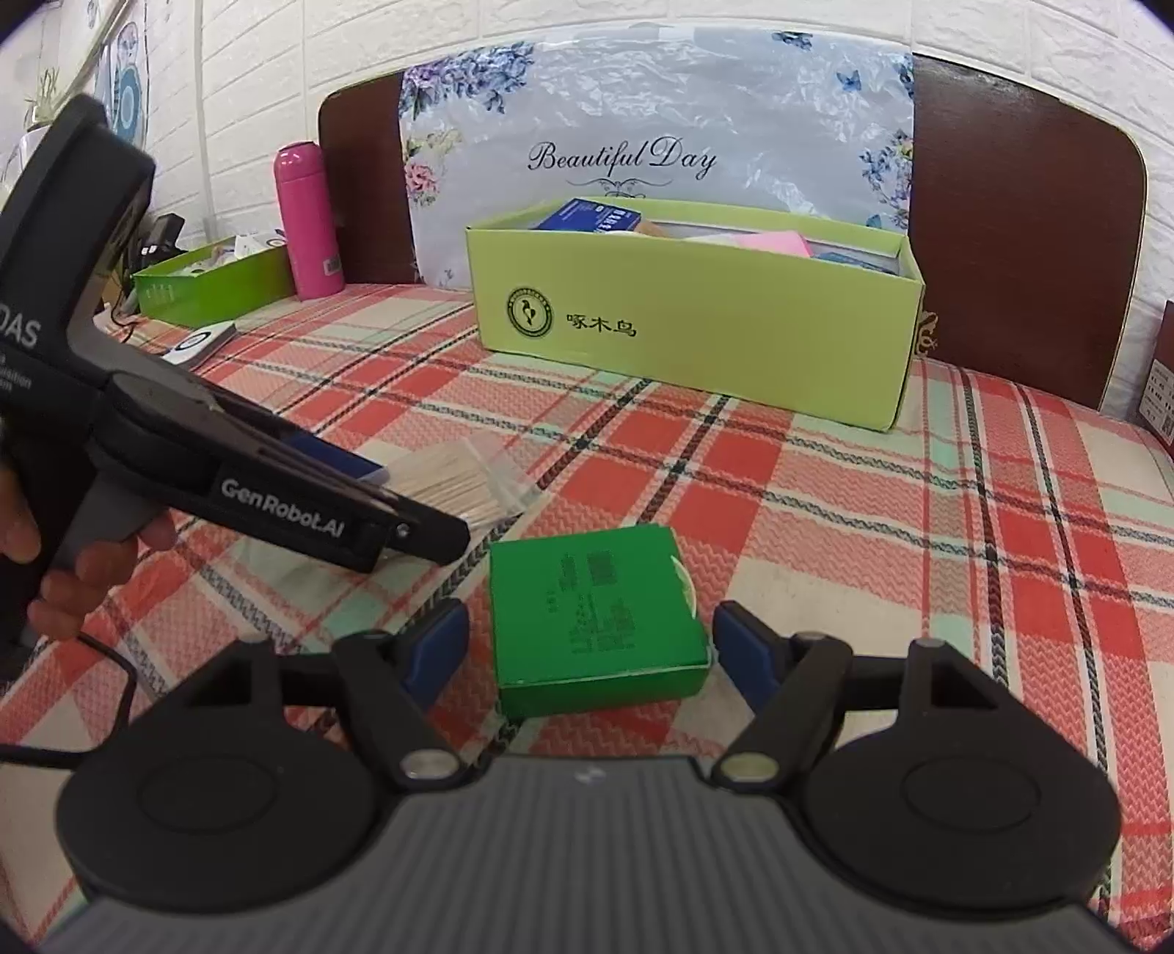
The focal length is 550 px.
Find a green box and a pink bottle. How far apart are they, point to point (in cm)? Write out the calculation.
Green box: pixel (598, 616), depth ≈ 14.3 cm
Pink bottle: pixel (307, 220), depth ≈ 52.5 cm
Difference in the image plane ≈ 46.8 cm
Depth difference = 52.5 - 14.3 = 38.2 cm
Total distance = √(difference in the image plane² + depth difference²) = √(46.8² + 38.2²) = 60.4 cm
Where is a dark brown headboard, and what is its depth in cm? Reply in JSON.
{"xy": [1027, 243], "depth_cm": 28.1}
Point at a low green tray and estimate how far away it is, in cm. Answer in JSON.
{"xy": [212, 286], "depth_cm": 49.1}
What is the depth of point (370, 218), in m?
0.55
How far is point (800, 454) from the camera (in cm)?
25.8
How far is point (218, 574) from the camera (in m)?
0.20
